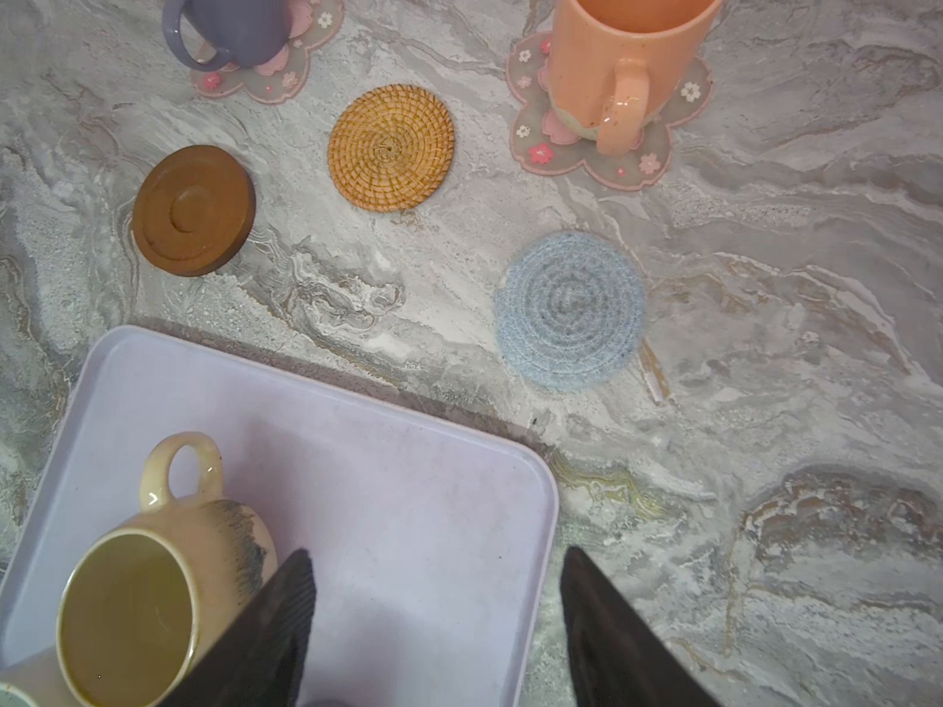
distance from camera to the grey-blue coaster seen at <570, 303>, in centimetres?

about 28.5cm

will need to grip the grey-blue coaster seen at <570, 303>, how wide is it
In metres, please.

about 0.101m

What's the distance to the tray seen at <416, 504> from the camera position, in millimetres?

about 279mm

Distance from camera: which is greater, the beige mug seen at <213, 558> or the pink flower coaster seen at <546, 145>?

the pink flower coaster

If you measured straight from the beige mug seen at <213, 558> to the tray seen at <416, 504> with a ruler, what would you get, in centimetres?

about 12.6cm

